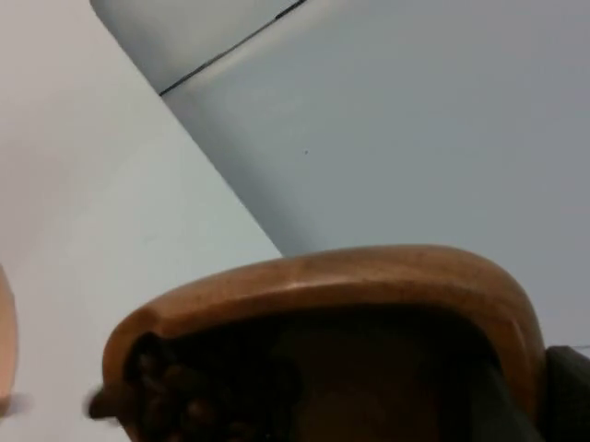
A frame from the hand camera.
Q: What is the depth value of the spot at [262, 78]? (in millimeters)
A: 478 mm
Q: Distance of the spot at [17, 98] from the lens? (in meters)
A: 0.400 m
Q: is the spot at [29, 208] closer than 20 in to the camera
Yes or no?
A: yes
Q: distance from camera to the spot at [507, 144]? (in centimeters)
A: 42.5 cm
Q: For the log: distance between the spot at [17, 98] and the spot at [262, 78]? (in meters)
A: 0.189 m
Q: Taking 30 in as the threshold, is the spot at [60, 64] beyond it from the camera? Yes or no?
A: no
